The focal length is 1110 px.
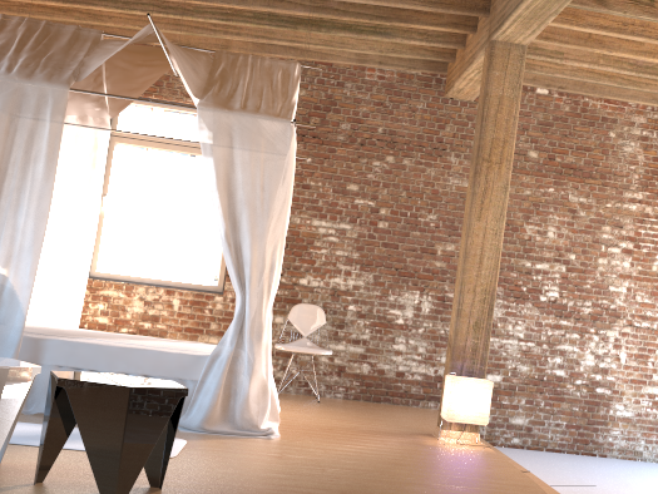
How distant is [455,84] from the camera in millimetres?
10406

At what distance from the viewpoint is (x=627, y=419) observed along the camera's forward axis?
36.5 feet

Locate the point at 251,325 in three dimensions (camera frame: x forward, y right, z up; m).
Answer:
(7.52, -0.50, -0.52)

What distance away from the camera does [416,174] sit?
11.1 m

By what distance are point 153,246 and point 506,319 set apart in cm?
356

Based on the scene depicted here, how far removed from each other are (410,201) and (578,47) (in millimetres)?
2513

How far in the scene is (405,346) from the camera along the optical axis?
1105cm

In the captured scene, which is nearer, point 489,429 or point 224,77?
point 224,77

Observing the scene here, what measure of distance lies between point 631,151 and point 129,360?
19.9 feet

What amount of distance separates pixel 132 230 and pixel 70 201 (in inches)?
73.1

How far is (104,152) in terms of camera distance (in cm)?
929

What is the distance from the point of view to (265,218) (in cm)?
754

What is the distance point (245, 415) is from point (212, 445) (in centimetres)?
61

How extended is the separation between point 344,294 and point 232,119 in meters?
3.83

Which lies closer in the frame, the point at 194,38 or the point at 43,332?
the point at 43,332

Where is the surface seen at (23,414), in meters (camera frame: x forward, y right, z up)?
(7.28, -1.89, -1.05)

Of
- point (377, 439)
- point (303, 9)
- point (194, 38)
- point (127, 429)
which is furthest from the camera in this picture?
point (194, 38)

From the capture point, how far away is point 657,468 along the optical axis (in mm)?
10648

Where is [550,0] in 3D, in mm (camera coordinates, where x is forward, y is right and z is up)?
(7316, 1478, 1657)

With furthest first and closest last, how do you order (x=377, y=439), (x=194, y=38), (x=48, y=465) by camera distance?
(x=194, y=38) → (x=377, y=439) → (x=48, y=465)

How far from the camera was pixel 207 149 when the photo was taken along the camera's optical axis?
7.55 meters

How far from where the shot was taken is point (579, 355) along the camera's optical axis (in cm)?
1113

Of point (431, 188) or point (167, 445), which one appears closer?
point (167, 445)
